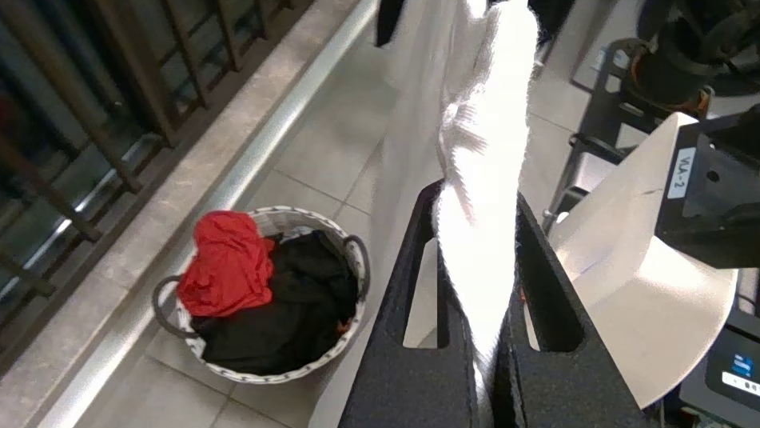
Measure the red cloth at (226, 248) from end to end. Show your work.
True size: about 20.3 cm
Opposite edges: (223, 316), (228, 211)
Size in the image = sqrt((228 - 223)^2 + (316 - 211)^2) = 105 px
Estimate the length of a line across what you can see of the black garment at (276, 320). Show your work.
True size: about 30.1 cm
Opposite edges: (223, 367), (345, 261)
Size in the image = sqrt((345 - 223)^2 + (367 - 261)^2) = 162 px
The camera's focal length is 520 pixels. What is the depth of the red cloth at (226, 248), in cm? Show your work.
Distance from the camera = focal length * true size / size in the image = 520 * 20.3 / 105 = 100.5 cm
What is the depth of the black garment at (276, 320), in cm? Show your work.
Distance from the camera = focal length * true size / size in the image = 520 * 30.1 / 162 = 96.6 cm
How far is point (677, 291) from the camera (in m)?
0.335
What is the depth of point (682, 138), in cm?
36.0
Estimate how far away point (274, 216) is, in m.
1.106
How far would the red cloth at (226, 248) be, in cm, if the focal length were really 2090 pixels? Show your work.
Distance from the camera = focal length * true size / size in the image = 2090 * 20.3 / 105 = 404.1 cm
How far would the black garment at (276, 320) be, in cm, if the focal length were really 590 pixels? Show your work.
Distance from the camera = focal length * true size / size in the image = 590 * 30.1 / 162 = 109.6 cm
